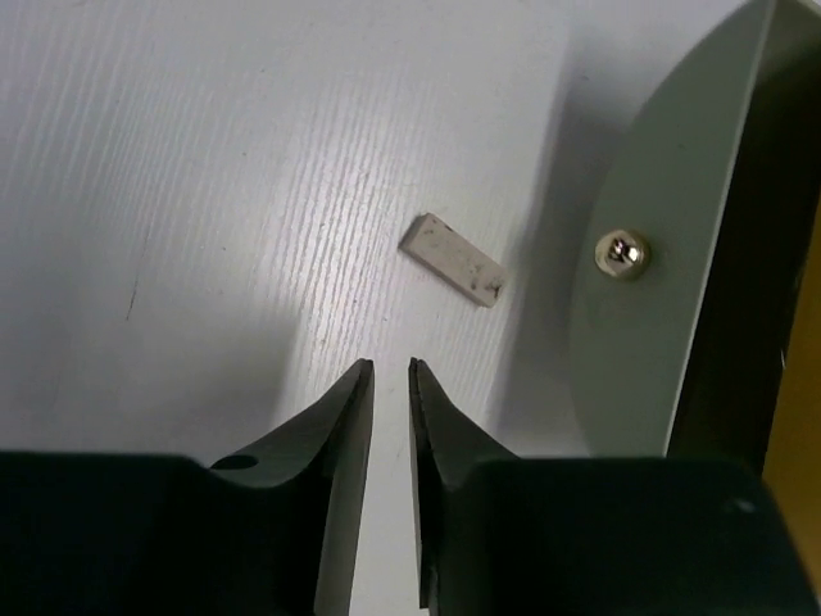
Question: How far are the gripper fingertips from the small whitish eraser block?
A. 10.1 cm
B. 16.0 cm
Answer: A.

